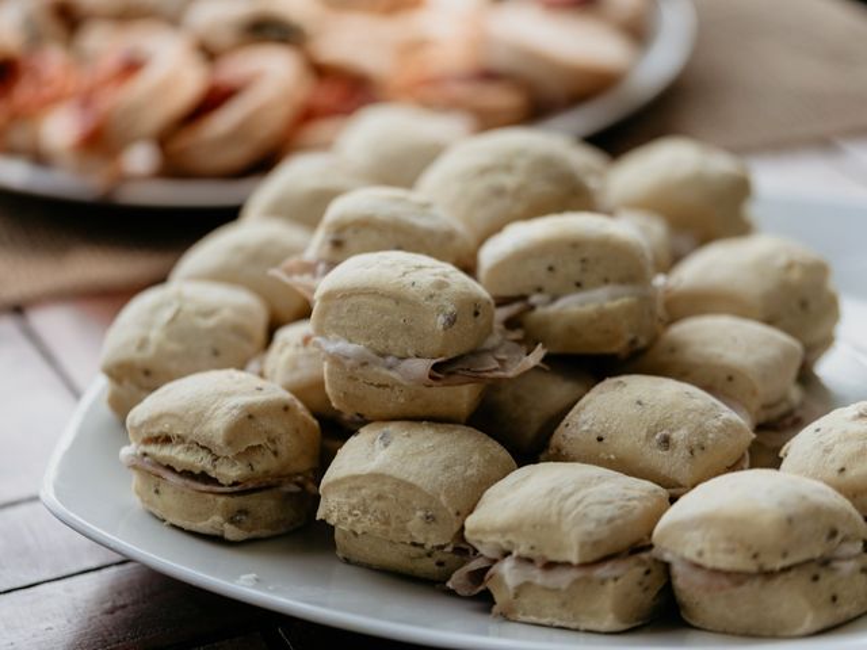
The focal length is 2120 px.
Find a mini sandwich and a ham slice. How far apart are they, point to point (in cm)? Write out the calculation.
Mini sandwich: pixel (411, 339), depth: about 54.8 cm
Ham slice: pixel (443, 367), depth: about 54.9 cm
Offset in the image plane: about 1.1 cm
Depth offset = 54.9 - 54.8 = 0.1 cm
Distance = sqrt(offset in the image plane^2 + depth offset^2) = sqrt(1.1^2 + 0.1^2) = 1.1 cm
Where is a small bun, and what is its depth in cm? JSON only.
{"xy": [759, 522], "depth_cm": 49.2}
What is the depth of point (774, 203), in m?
0.758
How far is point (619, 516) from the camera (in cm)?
50.6
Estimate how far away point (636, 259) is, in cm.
58.7
